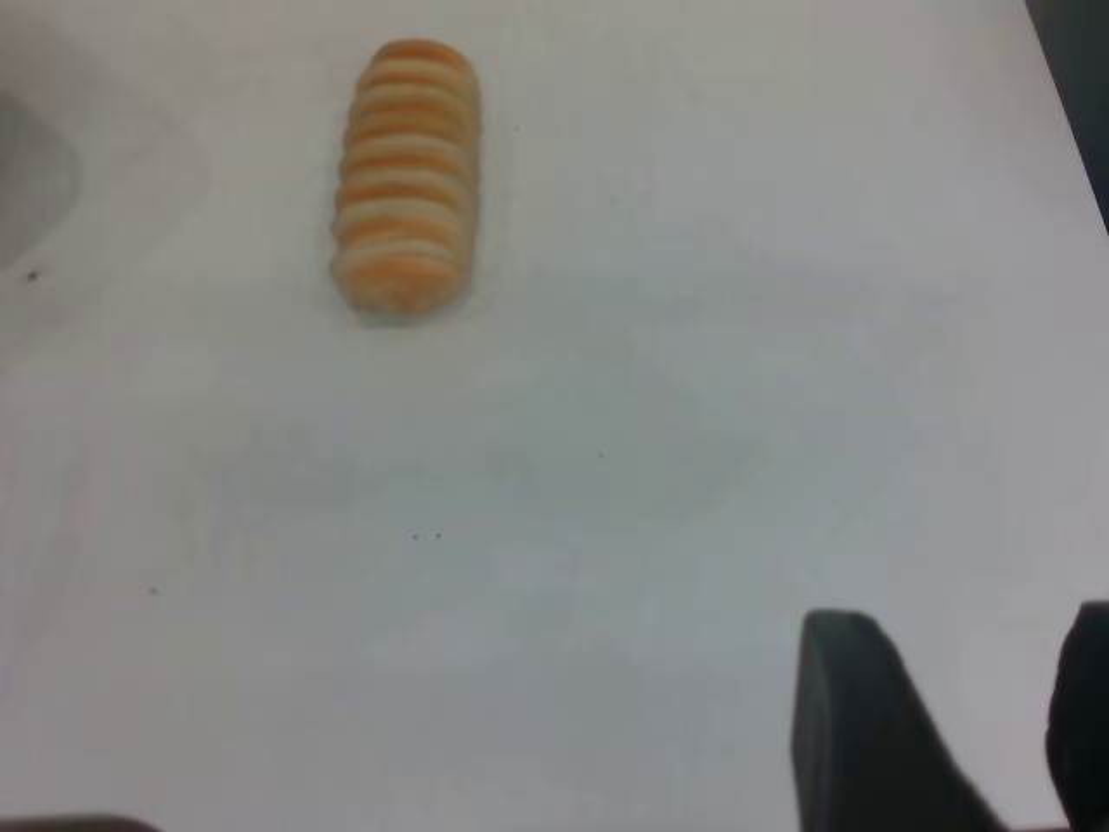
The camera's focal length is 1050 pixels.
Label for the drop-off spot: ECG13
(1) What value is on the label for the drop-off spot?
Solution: ECG13
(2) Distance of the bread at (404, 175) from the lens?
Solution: roughly 47.6 cm
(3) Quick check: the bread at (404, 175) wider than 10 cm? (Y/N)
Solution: N
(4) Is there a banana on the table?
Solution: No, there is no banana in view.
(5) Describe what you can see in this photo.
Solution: A pale, whitish-grey surface with a few small dark specks fills most of the view. A ridged, golden-brown object that looks like a piece of bread lies near the top, left of centre. Dark gripper fingers show at the lower right, and a rounded grey shape is cut off at the left edge.
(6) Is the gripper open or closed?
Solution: It is open.
